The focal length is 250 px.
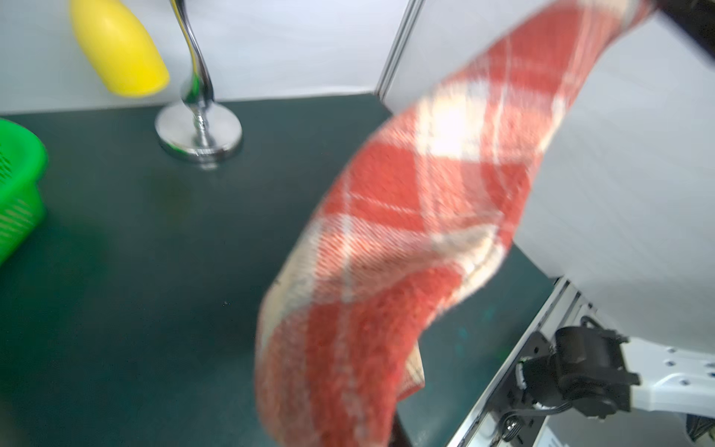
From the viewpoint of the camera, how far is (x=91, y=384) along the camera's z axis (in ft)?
0.860

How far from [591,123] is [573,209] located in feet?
0.544

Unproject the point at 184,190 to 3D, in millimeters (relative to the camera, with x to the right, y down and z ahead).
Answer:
(-287, -43, 421)

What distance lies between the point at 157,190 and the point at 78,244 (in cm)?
11.6

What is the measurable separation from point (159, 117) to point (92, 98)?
0.316ft

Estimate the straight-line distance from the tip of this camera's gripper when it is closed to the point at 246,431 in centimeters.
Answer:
28.0

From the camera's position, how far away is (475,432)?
0.349 m

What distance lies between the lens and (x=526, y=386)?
39.2 cm

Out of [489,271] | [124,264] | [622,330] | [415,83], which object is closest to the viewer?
[489,271]

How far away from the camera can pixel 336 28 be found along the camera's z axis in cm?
60.4

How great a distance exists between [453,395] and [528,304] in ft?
0.888

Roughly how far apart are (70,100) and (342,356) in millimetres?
624

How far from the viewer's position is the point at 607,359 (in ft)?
1.042

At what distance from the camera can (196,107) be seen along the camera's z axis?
1.367ft

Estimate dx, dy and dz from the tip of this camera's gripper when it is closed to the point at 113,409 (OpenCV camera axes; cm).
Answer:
(-24.9, 13.5, 16.2)

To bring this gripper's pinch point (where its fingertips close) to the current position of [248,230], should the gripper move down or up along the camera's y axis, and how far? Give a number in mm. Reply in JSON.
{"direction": "up", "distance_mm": 31}

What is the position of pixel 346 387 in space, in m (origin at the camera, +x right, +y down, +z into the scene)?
(-0.003, 0.046, 0.072)

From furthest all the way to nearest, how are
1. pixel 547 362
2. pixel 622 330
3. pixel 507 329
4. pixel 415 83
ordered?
1. pixel 415 83
2. pixel 622 330
3. pixel 507 329
4. pixel 547 362

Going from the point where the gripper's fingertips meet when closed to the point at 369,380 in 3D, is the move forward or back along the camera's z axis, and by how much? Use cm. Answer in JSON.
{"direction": "back", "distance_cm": 2.2}

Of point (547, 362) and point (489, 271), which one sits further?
point (547, 362)

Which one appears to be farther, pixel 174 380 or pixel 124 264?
pixel 124 264

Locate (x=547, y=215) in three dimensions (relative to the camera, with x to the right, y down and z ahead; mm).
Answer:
(447, -6, 578)

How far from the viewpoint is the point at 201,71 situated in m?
0.387

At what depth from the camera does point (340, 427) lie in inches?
2.41

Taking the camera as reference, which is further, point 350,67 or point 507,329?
point 350,67

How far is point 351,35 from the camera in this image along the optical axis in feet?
2.101

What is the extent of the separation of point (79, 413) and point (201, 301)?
13.6 cm
